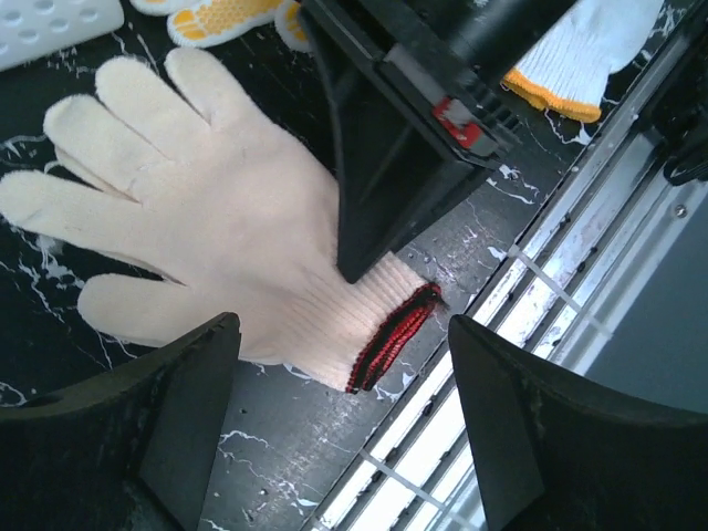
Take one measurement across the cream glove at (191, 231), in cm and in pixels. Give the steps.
Real size ≈ 21.5 cm
Edge pixels: (60, 101), (354, 391)
Apparent size = √((354 - 60)² + (391 - 101)²) = 413 px
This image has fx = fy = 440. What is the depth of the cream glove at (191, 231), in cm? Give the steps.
Distance = focal length · real size / apparent size = 440 · 21.5 / 413 = 22.9 cm
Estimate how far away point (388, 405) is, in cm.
26.5
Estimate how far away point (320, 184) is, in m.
0.222
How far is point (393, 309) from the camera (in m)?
0.211
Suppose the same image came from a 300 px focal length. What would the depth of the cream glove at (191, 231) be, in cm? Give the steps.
Distance = focal length · real size / apparent size = 300 · 21.5 / 413 = 15.6 cm
